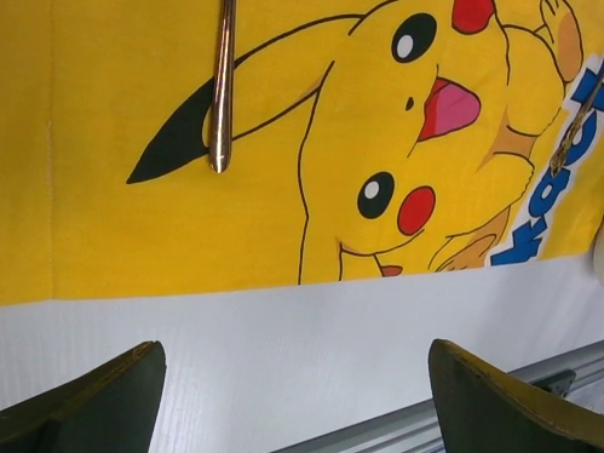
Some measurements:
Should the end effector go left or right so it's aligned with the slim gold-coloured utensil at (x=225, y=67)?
Left, that's it.
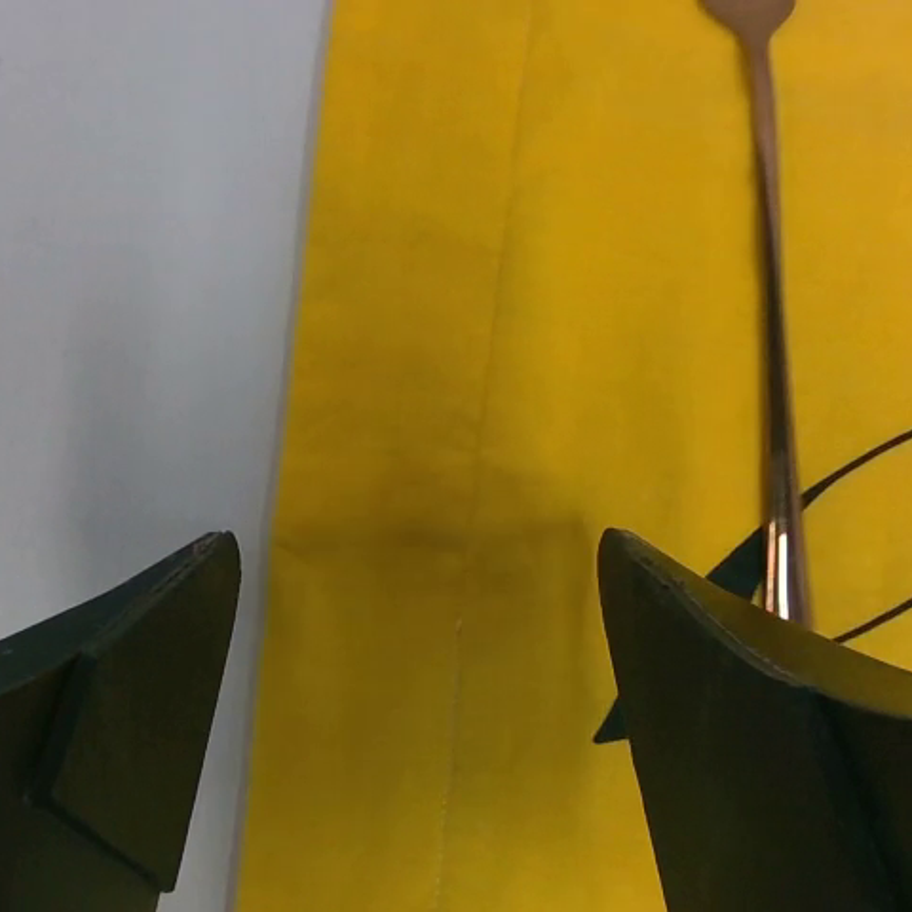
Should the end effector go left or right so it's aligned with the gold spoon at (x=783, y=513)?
Right, that's it.
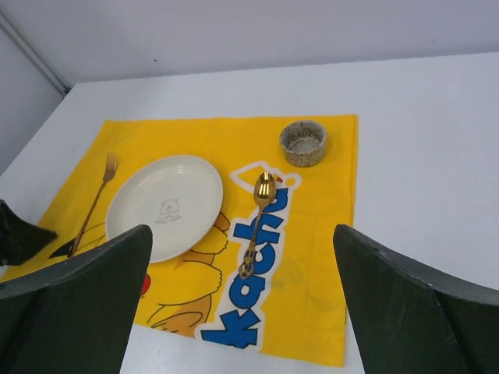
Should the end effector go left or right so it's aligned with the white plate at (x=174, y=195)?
Left, that's it.
